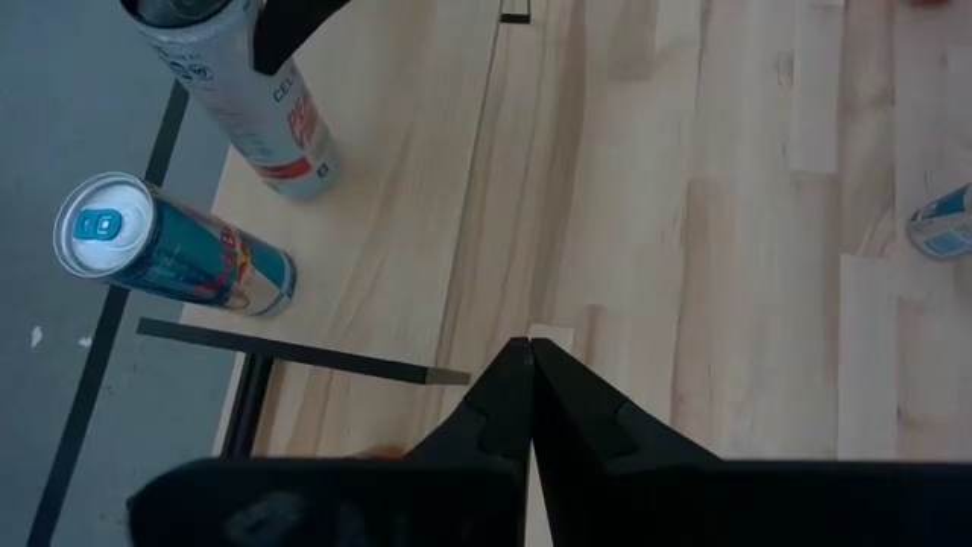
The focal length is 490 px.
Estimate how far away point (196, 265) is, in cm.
25.7
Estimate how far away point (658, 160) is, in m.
0.493
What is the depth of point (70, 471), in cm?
137.7
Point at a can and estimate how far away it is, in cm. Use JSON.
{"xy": [137, 242], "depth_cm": 22.4}
